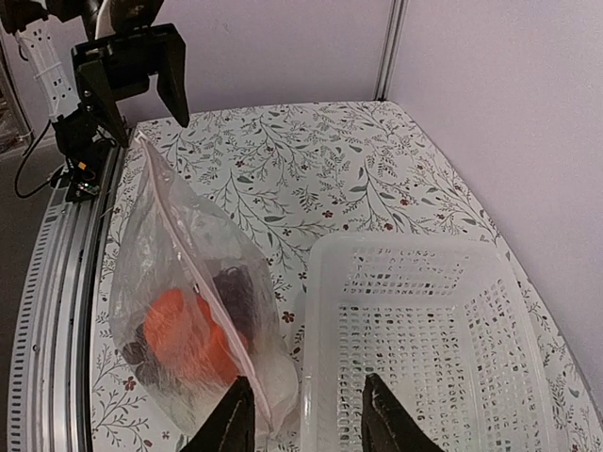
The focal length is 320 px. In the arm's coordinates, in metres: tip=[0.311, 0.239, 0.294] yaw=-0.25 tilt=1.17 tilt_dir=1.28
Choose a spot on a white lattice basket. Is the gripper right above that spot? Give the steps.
White lattice basket: pixel (426, 313)
Going straight down, the gripper lands at: (286, 439)
Gap right in the picture ≈ 0.197 m
Gap up in the picture ≈ 0.162 m
Picture right, in the arm's axes = (cos(yaw), sin(yaw)) = (cos(-0.25), sin(-0.25)) = (0.969, -0.247)
Picture up, in the arm's axes = (-sin(yaw), cos(yaw)) = (0.247, 0.969)
Move = gap right * picture right + gap up * picture up = 0.197 * (0.969, -0.247) + 0.162 * (0.247, 0.969) = (0.231, 0.108) m
Target = tip + move = (0.311, 0.239) + (0.231, 0.108) = (0.542, 0.347) m
Distance to move = sqrt(0.231^2 + 0.108^2) = 0.255 m
Lined up (within 0.02 m)? 0.255 >= 0.02, so no
